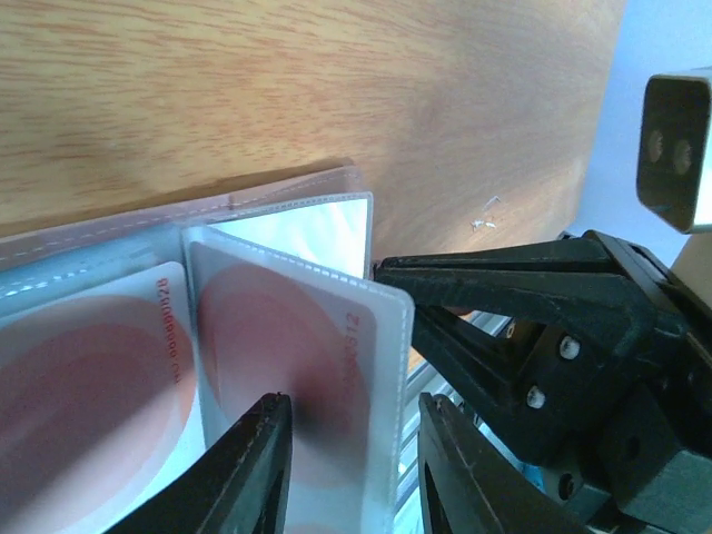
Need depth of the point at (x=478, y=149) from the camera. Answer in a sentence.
Its depth is about 247 mm.
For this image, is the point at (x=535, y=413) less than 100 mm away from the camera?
No
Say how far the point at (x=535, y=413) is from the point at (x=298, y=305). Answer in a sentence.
My estimate is 95 mm.
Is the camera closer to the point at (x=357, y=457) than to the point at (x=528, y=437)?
Yes
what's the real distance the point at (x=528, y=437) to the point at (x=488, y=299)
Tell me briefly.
Straight line: 48 mm.
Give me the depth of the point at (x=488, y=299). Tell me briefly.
Maybe 134 mm.
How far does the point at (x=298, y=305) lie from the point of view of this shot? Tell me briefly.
Looks like 84 mm.
